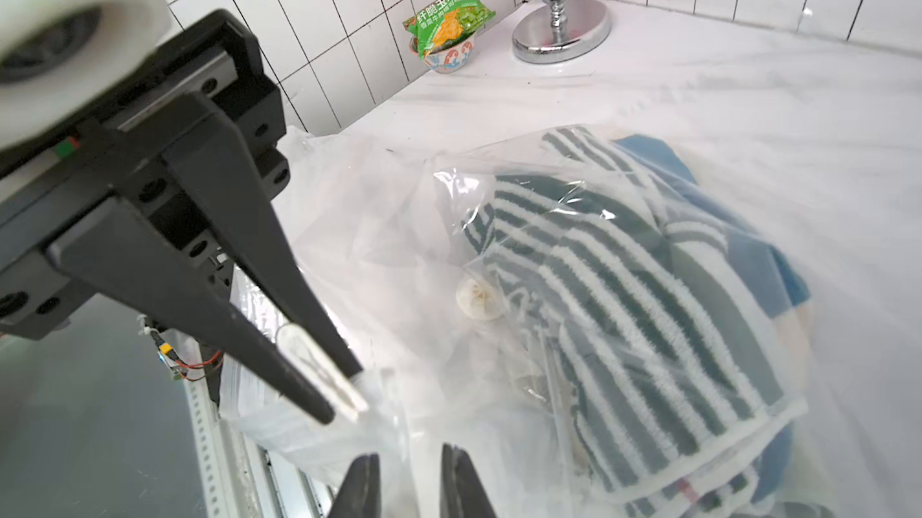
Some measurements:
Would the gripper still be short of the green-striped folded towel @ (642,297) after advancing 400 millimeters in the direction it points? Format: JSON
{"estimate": false}

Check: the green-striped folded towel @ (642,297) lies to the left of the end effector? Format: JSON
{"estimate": false}

